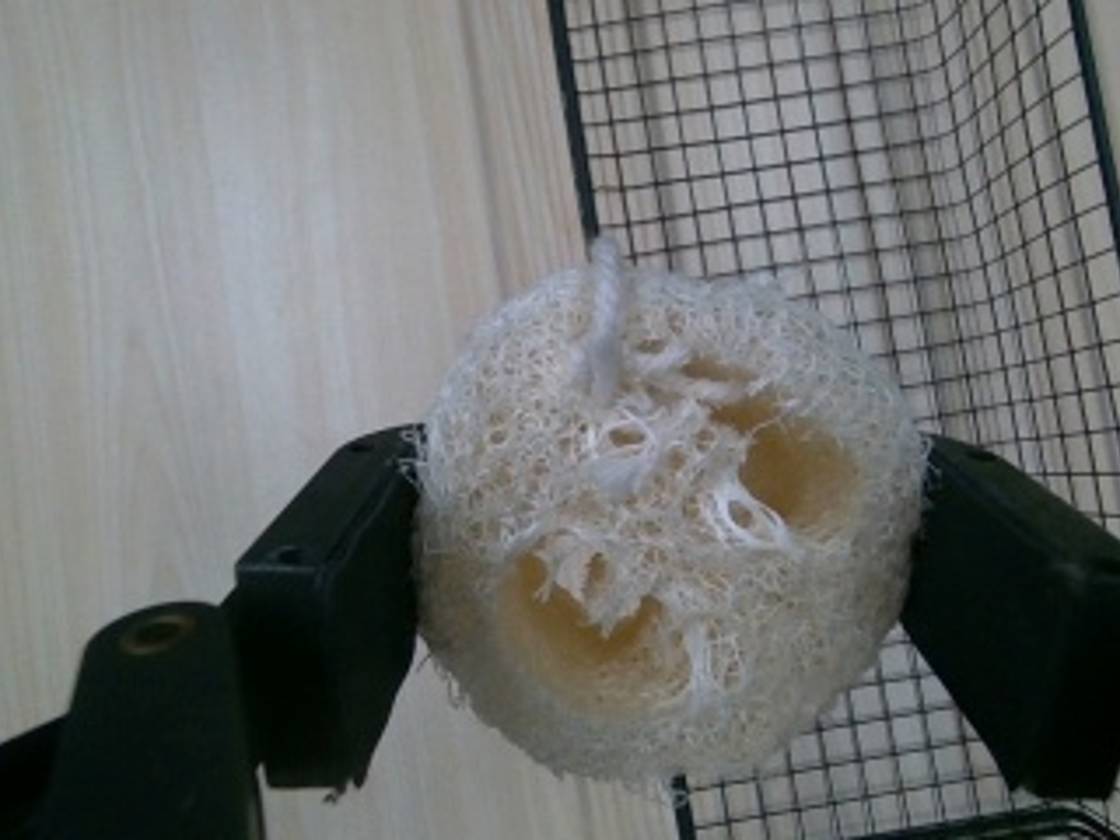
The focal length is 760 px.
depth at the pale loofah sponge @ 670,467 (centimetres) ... 7.3
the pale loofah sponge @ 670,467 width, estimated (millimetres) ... 50
